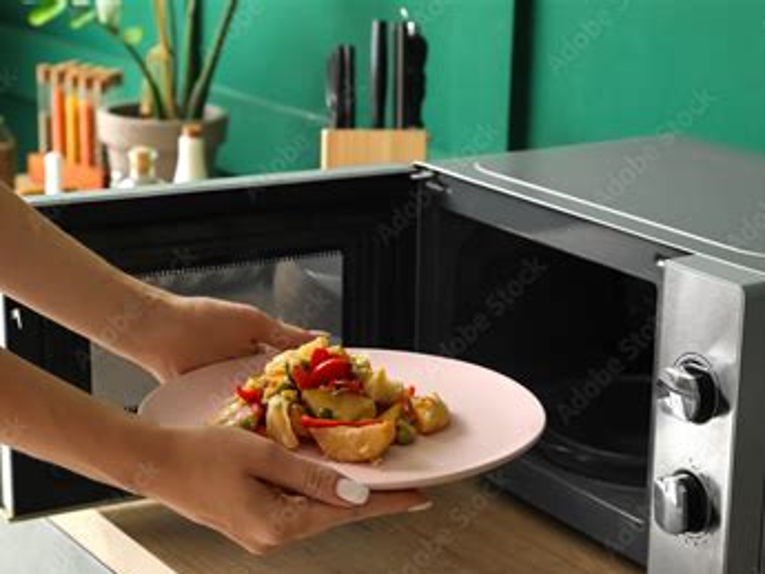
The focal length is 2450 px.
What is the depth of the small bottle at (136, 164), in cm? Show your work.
Edge pixels: (115, 181), (162, 181)
Physical size ≈ 5.1 cm
Size in pixels = 162 - 115 = 47 px
Distance = focal length · physical size / size in pixels = 2450 · 5.1 / 47 = 265.9 cm
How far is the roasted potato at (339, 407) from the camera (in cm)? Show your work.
Edge pixels: (303, 402), (376, 410)
Physical size ≈ 5.2 cm
Size in pixels = √((376 - 303)² + (410 - 402)²) = 73 px
Distance = focal length · physical size / size in pixels = 2450 · 5.2 / 73 = 174.5 cm
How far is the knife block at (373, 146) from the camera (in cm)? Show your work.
Edge pixels: (319, 148), (427, 148)
Physical size ≈ 10.5 cm
Size in pixels = 427 - 319 = 108 px
Distance = focal length · physical size / size in pixels = 2450 · 10.5 / 108 = 238.2 cm
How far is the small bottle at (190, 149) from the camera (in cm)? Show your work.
Edge pixels: (190, 121), (190, 182)
Physical size ≈ 6.6 cm
Size in pixels = 182 - 121 = 61 px
Distance = focal length · physical size / size in pixels = 2450 · 6.6 / 61 = 265.1 cm
